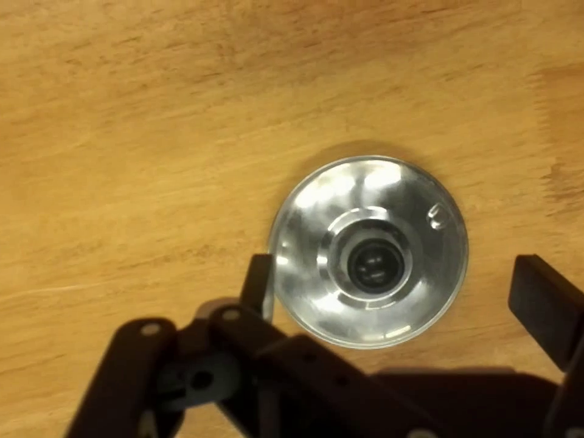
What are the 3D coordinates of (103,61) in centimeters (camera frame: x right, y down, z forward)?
(-8.5, -7.1, 20.6)

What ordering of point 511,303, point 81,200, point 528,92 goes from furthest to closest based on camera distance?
point 81,200, point 528,92, point 511,303

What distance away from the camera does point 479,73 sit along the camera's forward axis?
19.8cm

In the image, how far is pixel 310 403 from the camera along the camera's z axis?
3.20 inches

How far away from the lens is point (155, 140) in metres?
0.21

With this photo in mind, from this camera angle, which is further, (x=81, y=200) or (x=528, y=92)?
(x=81, y=200)

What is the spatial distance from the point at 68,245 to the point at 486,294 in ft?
0.68

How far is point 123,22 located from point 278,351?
0.17m

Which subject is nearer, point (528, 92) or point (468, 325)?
point (528, 92)

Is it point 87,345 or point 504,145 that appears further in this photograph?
point 87,345

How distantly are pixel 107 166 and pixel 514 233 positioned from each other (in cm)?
19.6

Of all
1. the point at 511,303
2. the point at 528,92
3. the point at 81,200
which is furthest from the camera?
the point at 81,200

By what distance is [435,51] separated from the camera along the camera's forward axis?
197 mm

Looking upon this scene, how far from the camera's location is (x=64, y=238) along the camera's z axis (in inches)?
8.76

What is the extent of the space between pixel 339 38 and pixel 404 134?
52 millimetres

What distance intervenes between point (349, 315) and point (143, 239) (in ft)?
0.35

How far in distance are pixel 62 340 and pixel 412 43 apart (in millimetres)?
223

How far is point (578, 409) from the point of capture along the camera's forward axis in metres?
0.07

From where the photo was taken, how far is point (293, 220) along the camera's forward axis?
206mm

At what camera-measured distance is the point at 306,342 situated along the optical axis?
0.10 metres

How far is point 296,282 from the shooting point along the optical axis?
0.21 meters

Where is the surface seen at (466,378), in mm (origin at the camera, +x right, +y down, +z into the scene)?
(37, 34, 93)

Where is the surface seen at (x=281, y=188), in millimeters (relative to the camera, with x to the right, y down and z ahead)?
(-5, -15, 212)
